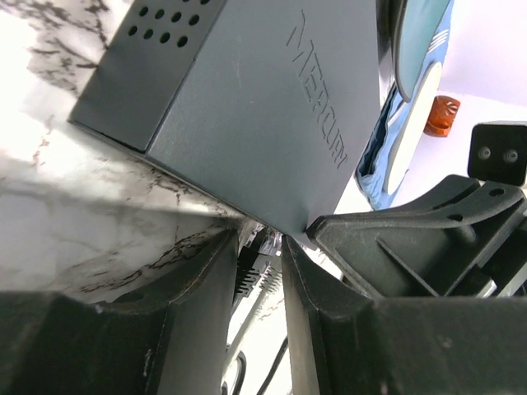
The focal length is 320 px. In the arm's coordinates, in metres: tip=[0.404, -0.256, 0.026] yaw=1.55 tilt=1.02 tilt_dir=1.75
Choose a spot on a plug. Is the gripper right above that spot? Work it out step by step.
Plug: at (256, 276)
Where the gripper would land: (237, 235)
Gap right in the image ≈ 0.002 m
Gap up in the image ≈ -0.027 m
Image right, in the arm's axes = (cos(yaw), sin(yaw)) = (cos(1.55), sin(1.55)) = (0.021, 1.000)
Image up, in the arm's axes = (-sin(yaw), cos(yaw)) = (-1.000, 0.021)
Move = gap right × image right + gap up × image up = 0.002 × (0.021, 1.000) + (-0.027) × (-1.000, 0.021) = (0.027, 0.001) m
Target = tip + move = (0.404, -0.256) + (0.027, 0.001) = (0.431, -0.255) m
Distance to move = √(0.027² + 0.001²) = 0.027 m
Lined up (within 0.02 m)? 0.027 ≥ 0.02, so no
